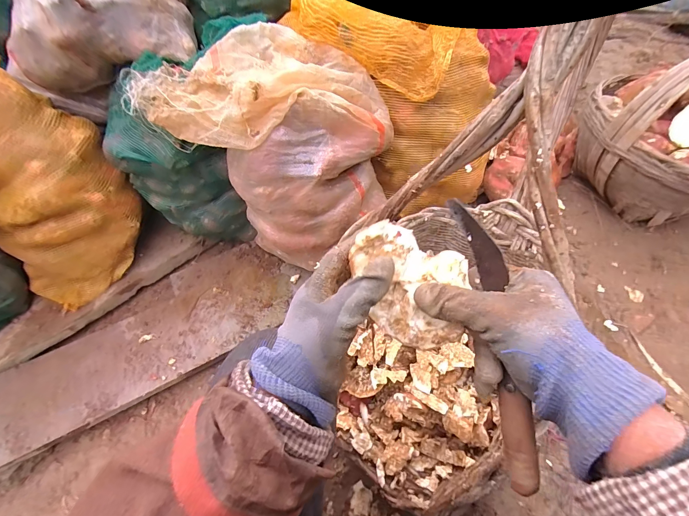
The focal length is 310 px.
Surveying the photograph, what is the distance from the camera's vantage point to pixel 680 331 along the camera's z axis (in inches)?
26.42

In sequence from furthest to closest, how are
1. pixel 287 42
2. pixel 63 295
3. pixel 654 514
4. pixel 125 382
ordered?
pixel 63 295, pixel 125 382, pixel 287 42, pixel 654 514

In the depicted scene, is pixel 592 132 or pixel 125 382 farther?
pixel 592 132

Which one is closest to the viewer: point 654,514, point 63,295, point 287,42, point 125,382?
point 654,514

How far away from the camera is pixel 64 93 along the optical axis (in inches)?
28.97

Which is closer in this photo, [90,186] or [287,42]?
[287,42]

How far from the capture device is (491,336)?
212mm

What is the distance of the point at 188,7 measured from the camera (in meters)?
0.66

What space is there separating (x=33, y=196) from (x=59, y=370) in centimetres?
38.6

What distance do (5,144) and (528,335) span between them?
2.996 ft

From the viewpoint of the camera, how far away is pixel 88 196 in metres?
0.65

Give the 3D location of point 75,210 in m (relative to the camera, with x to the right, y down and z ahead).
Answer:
(-0.582, -0.102, 0.671)

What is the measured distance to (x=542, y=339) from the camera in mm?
198

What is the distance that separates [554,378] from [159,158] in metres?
0.70

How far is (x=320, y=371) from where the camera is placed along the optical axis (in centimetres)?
22.3

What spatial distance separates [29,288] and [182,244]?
0.35 m

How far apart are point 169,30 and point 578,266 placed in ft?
3.48

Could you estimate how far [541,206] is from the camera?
26.1 centimetres

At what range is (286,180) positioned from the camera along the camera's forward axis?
1.839 ft

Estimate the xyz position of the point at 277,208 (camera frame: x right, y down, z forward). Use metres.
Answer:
(-0.129, -0.096, 0.602)

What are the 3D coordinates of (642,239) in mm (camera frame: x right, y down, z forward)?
(803, -48, 837)

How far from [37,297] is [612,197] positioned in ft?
4.97

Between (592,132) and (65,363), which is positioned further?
(592,132)
